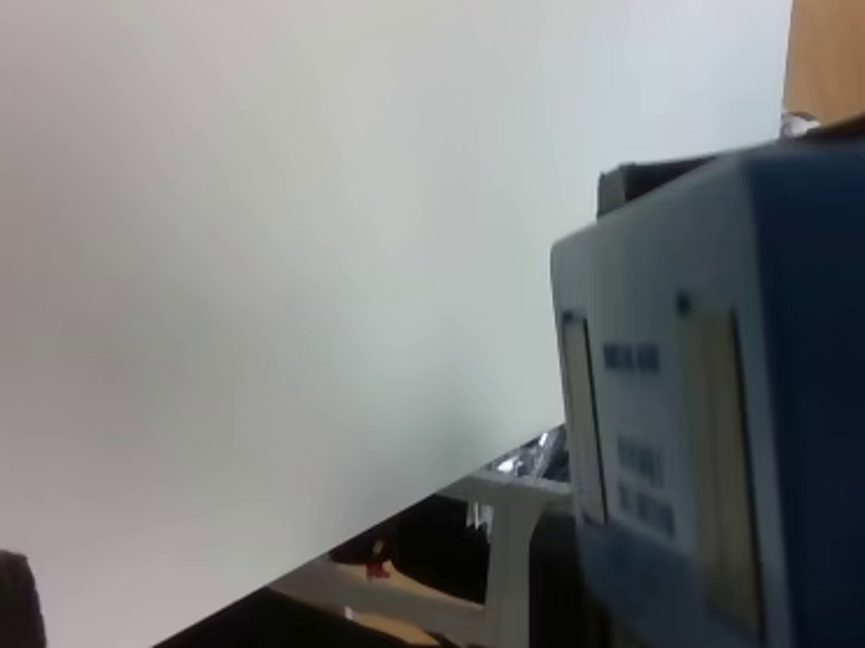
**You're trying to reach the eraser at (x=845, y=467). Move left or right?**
From the hand's current position, the eraser at (x=845, y=467) is to the right.

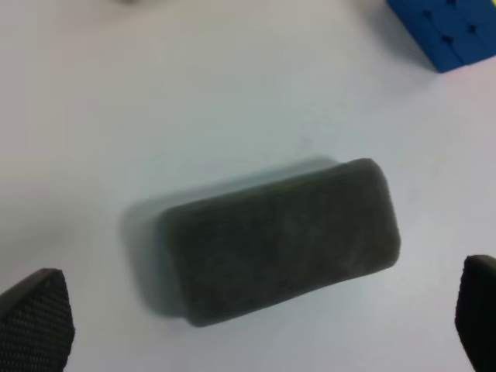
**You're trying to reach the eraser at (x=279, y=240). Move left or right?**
From the hand's current position, the eraser at (x=279, y=240) is to the right.

